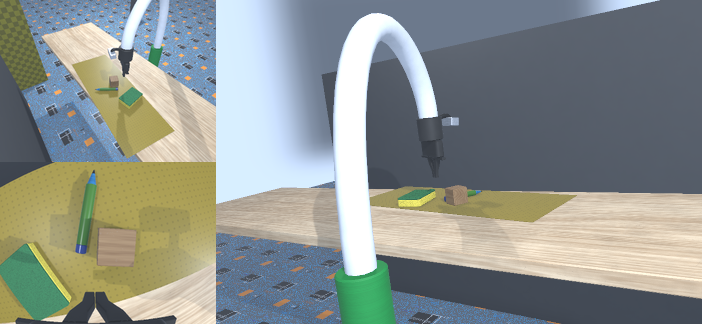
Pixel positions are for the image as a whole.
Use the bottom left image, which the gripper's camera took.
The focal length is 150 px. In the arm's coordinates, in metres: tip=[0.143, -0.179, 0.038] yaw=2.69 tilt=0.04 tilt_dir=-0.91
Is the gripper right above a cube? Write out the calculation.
Cube: pixel (116, 247)
Where the gripper would land: (94, 273)
Error right in the image ≈ 0.025 m
Error up in the image ≈ 0.047 m
Image right, in the arm's axes = (cos(yaw), sin(yaw)) = (cos(2.69), sin(2.69)) = (-0.900, 0.436)
Image up, in the arm's axes = (-sin(yaw), cos(yaw)) = (-0.436, -0.900)
Move = error right × image right + error up × image up = 0.025 × (-0.900, 0.436) + 0.047 × (-0.436, -0.900) = (-0.043, -0.031) m
New position = tip + move = (0.143, -0.179) + (-0.043, -0.031) = (0.100, -0.210) m
Length of the move = √((-0.043)² + (-0.031)²) = 0.053 m
Lined up (within 0.02 m)? 0.053 ≥ 0.02, so no
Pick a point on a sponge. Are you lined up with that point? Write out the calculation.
Sponge: pixel (34, 283)
Where the gripper would land: (94, 273)
Error right in the image ≈ -0.093 m
Error up in the image ≈ -0.011 m
Image right, in the arm's axes = (cos(yaw), sin(yaw)) = (cos(2.69), sin(2.69)) = (-0.900, 0.436)
Image up, in the arm's axes = (-sin(yaw), cos(yaw)) = (-0.436, -0.900)
Move = error right × image right + error up × image up = -0.093 × (-0.900, 0.436) + (-0.011) × (-0.436, -0.900) = (0.088, -0.031) m
New position = tip + move = (0.143, -0.179) + (0.088, -0.031) = (0.231, -0.210) m
Length of the move = √(0.088² + (-0.031)²) = 0.093 m
Lined up (within 0.02 m)? 0.093 ≥ 0.02, so no
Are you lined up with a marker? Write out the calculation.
Marker: pixel (86, 215)
Where the gripper would land: (94, 273)
Error right in the image ≈ -0.013 m
Error up in the image ≈ 0.089 m
Image right, in the arm's axes = (cos(yaw), sin(yaw)) = (cos(2.69), sin(2.69)) = (-0.900, 0.436)
Image up, in the arm's axes = (-sin(yaw), cos(yaw)) = (-0.436, -0.900)
Move = error right × image right + error up × image up = -0.013 × (-0.900, 0.436) + 0.089 × (-0.436, -0.900) = (-0.027, -0.086) m
New position = tip + move = (0.143, -0.179) + (-0.027, -0.086) = (0.116, -0.265) m
Length of the move = √((-0.027)² + (-0.086)²) = 0.090 m
Lined up (within 0.02 m)? 0.090 ≥ 0.02, so no
